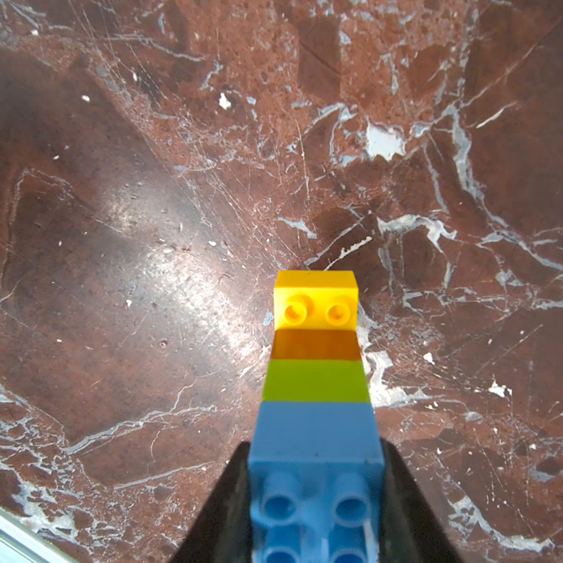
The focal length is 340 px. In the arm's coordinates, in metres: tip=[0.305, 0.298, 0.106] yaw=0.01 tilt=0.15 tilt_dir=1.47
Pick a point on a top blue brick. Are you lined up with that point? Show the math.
Top blue brick: pixel (314, 429)
Where the gripper would land: (315, 456)
Offset right in the image ≈ 0.000 m
Offset up in the image ≈ 0.012 m
Image right, in the arm's axes = (cos(yaw), sin(yaw)) = (cos(0.01), sin(0.01)) = (1.000, 0.010)
Image up, in the arm's axes = (-sin(yaw), cos(yaw)) = (-0.010, 1.000)
Move = offset right * image right + offset up * image up = 0.000 * (1.000, 0.010) + 0.012 * (-0.010, 1.000) = (0.000, 0.012) m
Goal = tip + move = (0.305, 0.298) + (0.000, 0.012) = (0.305, 0.310) m
Length of the move = sqrt(0.000^2 + 0.012^2) = 0.012 m
Lined up (within 0.02 m)? 0.012 < 0.02, so yes
